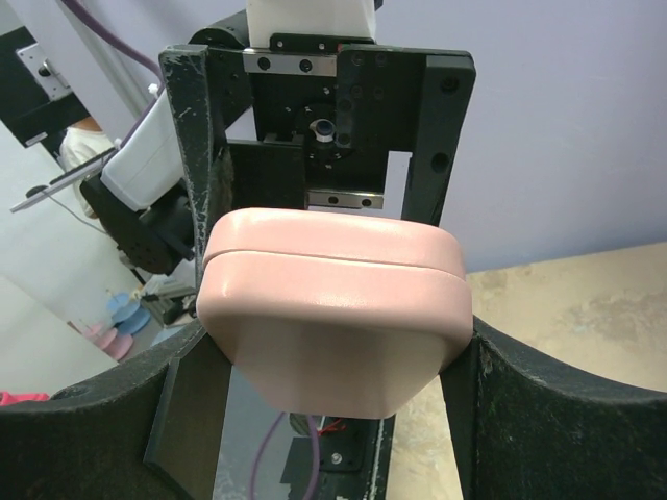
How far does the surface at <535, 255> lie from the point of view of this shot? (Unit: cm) around 72.0 centimetres
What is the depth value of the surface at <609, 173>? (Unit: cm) around 60.8 centimetres
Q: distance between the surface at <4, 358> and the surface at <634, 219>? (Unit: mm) around 2575 millimetres
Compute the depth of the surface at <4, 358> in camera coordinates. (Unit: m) around 1.991 metres
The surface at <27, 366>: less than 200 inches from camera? yes
